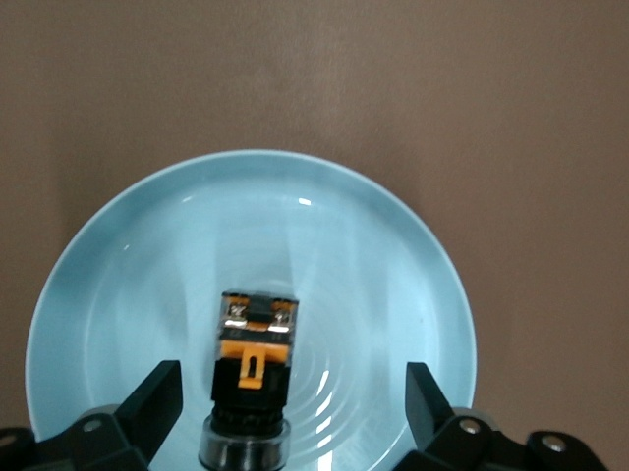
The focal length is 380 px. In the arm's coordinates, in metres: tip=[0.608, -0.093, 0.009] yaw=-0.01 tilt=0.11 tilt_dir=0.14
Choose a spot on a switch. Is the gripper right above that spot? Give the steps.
Switch: pixel (254, 378)
Going straight down, the gripper lands at: (292, 373)
Offset right in the picture ≈ -0.015 m
Offset up in the picture ≈ 0.013 m
Picture right, in the arm's axes = (cos(yaw), sin(yaw)) = (cos(-0.01), sin(-0.01)) = (1.000, -0.010)
Picture up, in the arm's axes = (-sin(yaw), cos(yaw)) = (0.010, 1.000)
Move = offset right * picture right + offset up * picture up = -0.015 * (1.000, -0.010) + 0.013 * (0.010, 1.000) = (-0.015, 0.013) m
New position = tip + move = (0.608, -0.093) + (-0.015, 0.013) = (0.593, -0.080) m
Distance to move = sqrt((-0.015)^2 + 0.013^2) = 0.01985 m
Lined up (within 0.02 m)? 0.01985 < 0.02, so yes
